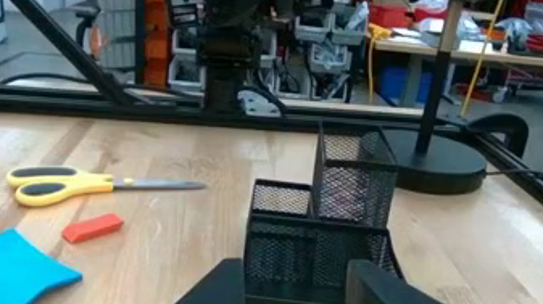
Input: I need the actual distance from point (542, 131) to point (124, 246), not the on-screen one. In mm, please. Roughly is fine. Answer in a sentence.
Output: Measured point to point, point (542, 131) and point (124, 246) are 4222 millimetres apart.
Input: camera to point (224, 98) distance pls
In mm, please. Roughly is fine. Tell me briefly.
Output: Point (224, 98) lies at roughly 735 millimetres from the camera.
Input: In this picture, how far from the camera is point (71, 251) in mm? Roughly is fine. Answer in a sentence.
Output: From where the picture was taken, point (71, 251) is about 397 millimetres away.
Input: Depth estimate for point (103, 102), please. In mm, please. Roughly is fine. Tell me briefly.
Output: The scene depth at point (103, 102) is 717 millimetres.
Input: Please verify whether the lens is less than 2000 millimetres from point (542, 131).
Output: no
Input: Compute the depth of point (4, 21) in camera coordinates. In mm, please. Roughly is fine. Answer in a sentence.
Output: Relative to the camera, point (4, 21) sits at a depth of 5264 millimetres.
